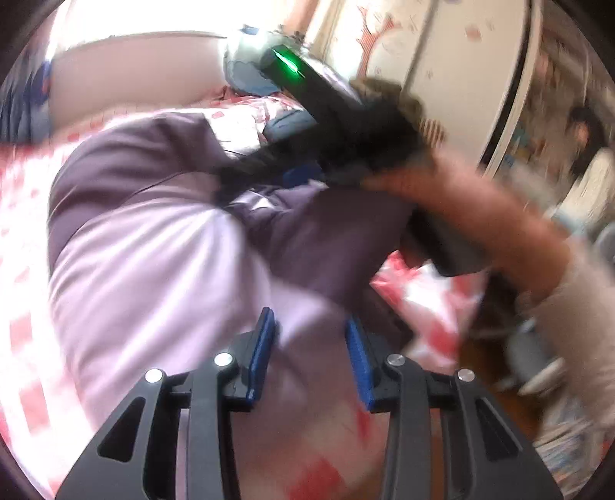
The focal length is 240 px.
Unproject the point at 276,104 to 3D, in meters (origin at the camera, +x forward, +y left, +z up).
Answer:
(0.863, 0.134, 0.663)

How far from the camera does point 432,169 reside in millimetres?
94

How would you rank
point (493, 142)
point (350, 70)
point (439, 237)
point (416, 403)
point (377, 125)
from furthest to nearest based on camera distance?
point (350, 70)
point (493, 142)
point (439, 237)
point (377, 125)
point (416, 403)

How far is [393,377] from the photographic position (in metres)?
0.07

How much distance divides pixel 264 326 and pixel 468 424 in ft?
0.28

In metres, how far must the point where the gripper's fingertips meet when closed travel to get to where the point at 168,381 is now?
0.08

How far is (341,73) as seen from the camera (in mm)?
1131

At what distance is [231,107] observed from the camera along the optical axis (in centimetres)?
80.9

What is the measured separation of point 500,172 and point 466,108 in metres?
0.37

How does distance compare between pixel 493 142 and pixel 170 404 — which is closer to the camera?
pixel 170 404

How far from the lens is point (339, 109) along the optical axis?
0.10 meters

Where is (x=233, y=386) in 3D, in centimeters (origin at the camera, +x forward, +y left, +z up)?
(6.5, 2.4, -4.1)

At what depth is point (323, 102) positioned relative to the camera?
0.340 ft

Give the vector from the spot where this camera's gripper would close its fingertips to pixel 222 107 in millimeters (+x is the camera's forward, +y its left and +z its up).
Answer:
(696, 368, 684)

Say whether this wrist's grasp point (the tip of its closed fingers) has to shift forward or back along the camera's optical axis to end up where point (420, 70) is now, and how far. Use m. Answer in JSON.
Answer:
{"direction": "forward", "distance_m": 0.734}

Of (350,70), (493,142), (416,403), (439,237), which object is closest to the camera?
(416,403)

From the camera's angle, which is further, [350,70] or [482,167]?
[350,70]

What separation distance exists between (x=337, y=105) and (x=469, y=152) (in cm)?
124.9

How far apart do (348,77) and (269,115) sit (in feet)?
2.45

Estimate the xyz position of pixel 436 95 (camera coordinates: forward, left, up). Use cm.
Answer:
(89.2, -67.7, 85.0)

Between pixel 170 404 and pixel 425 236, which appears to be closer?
pixel 170 404

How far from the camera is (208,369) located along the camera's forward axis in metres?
0.07

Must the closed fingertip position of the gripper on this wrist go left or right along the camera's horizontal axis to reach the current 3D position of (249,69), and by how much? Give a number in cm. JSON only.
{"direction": "left", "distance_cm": 28.5}

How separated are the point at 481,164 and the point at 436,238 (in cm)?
122.0

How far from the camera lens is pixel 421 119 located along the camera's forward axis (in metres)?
1.01

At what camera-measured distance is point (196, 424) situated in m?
0.04

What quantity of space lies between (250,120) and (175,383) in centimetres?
88.8
